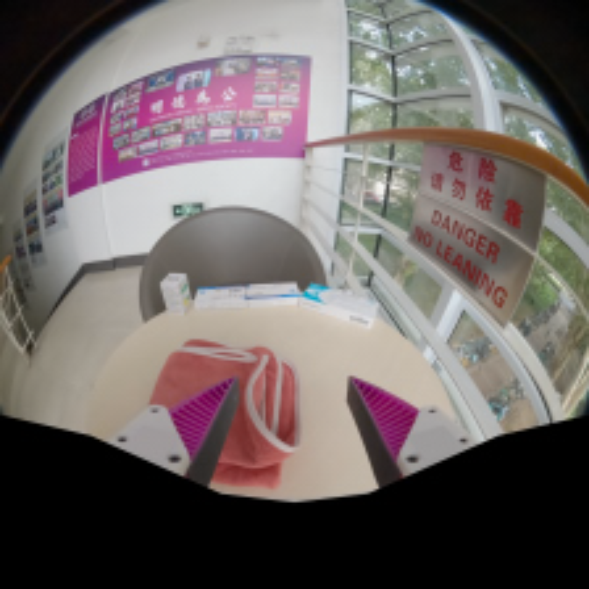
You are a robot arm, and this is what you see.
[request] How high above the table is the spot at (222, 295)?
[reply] Its height is 2.0 cm.
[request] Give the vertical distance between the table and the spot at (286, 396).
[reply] It's 3.3 cm up.
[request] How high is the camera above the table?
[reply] The camera is at 28.4 cm.
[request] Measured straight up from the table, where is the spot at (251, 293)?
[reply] It's 2.0 cm up.
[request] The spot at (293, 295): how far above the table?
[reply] Its height is 1.8 cm.
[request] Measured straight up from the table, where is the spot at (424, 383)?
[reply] It's 0.0 cm up.
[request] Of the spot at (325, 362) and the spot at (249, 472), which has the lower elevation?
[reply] The spot at (325, 362) is lower.
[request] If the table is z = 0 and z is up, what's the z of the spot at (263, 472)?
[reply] Its height is 2.3 cm.
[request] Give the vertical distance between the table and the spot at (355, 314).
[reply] It's 1.9 cm up.
